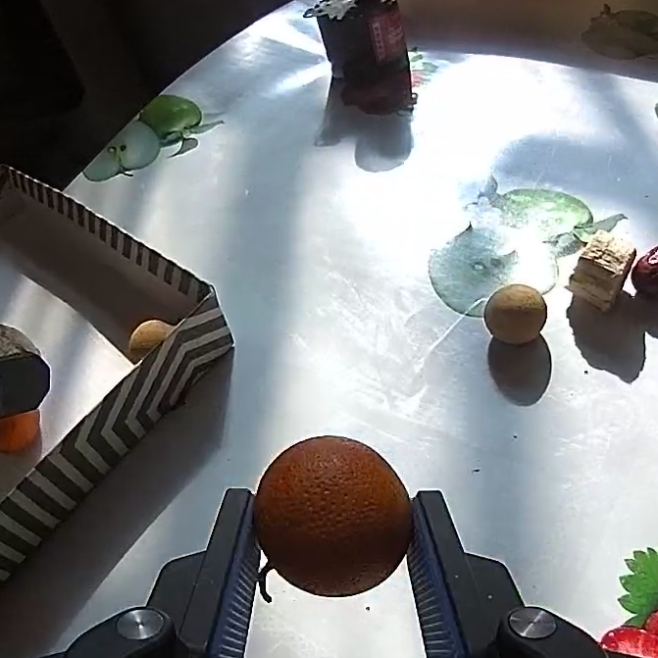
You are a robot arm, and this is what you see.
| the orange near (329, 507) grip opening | 2.9 centimeters |
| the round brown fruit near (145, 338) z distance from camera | 25.2 centimeters |
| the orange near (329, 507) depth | 10.6 centimeters |
